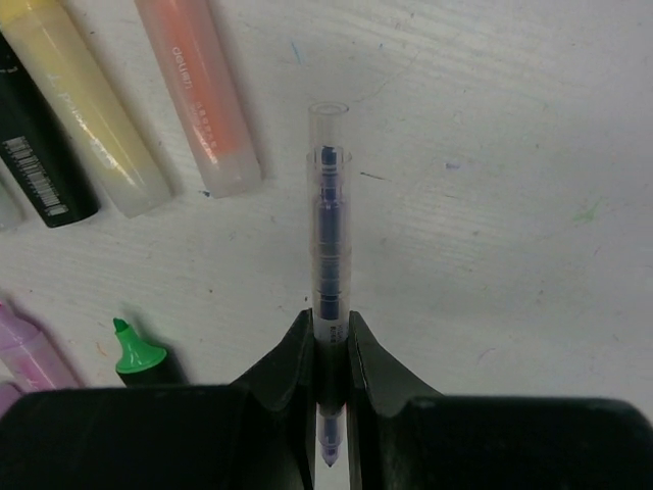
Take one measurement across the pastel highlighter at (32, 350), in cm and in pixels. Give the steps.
True size ≈ 2.3 cm
Endpoints: (7, 367), (47, 340)
Size in pixels = √((47 - 7)² + (367 - 340)²) = 48 px
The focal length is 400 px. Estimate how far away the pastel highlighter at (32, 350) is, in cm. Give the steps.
Distance from the camera = focal length × true size / size in pixels = 400 × 2.3 / 48 = 19.2 cm
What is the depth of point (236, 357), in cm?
20.9
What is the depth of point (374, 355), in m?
0.10
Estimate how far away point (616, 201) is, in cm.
16.6
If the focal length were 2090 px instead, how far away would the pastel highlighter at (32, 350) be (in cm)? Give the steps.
Distance from the camera = focal length × true size / size in pixels = 2090 × 2.3 / 48 = 100.1 cm
